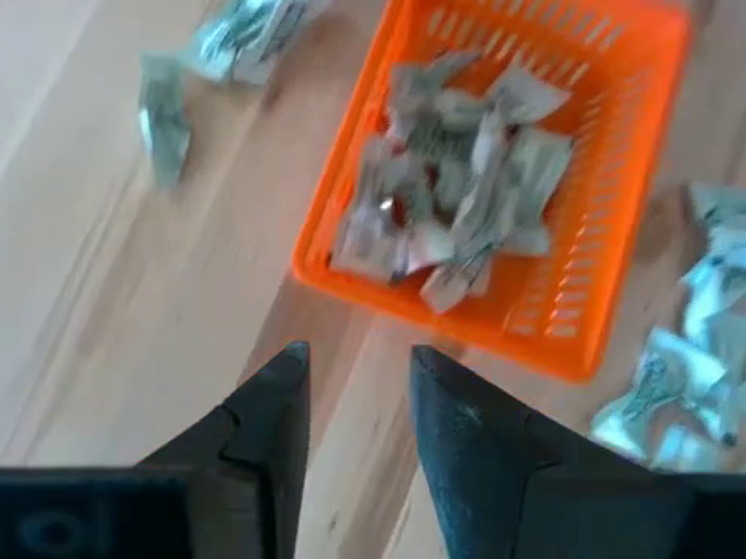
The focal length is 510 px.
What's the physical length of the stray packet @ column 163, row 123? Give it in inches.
It's 2.5 inches long.
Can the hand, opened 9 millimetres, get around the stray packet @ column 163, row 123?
nope
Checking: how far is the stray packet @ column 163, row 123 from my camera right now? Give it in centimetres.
Depth: 22.3 centimetres.
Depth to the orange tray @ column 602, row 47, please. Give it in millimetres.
Approximately 215 millimetres.
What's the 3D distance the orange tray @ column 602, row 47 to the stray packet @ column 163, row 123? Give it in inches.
Roughly 7.6 inches in a straight line.
